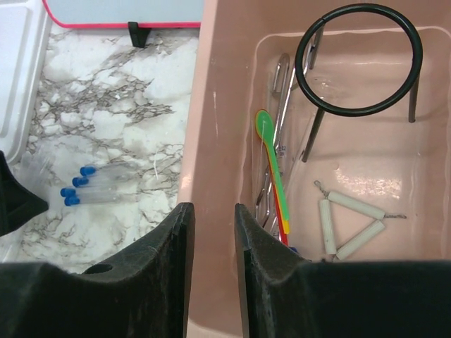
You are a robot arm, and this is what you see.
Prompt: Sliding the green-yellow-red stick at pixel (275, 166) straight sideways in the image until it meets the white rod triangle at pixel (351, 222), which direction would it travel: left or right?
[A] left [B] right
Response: [B] right

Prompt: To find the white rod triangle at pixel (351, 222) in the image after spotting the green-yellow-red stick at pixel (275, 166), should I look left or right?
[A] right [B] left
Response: [A] right

